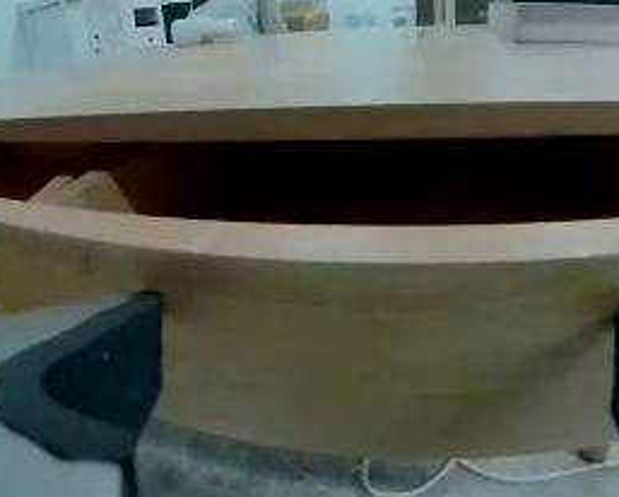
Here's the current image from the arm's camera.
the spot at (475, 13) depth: 131.4 centimetres
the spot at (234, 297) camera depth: 9.6 centimetres
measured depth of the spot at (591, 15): 22.5 centimetres
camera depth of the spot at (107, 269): 10.5 centimetres
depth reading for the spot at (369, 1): 490.8 centimetres
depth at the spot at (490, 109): 12.3 centimetres
